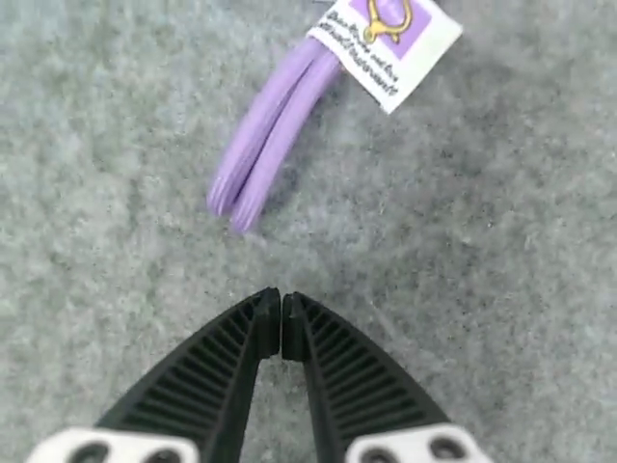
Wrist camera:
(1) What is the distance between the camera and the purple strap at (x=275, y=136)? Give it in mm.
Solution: 141 mm.
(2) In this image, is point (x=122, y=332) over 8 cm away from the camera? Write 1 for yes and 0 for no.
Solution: 1
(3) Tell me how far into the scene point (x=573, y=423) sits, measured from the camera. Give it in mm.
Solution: The camera is 142 mm from point (x=573, y=423).
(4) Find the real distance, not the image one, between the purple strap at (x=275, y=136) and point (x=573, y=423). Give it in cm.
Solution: Straight line: 13.5 cm.
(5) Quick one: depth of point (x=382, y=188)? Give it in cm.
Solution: Somewhere near 14.6 cm.
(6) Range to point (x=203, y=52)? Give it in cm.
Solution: 14.7 cm from the camera.
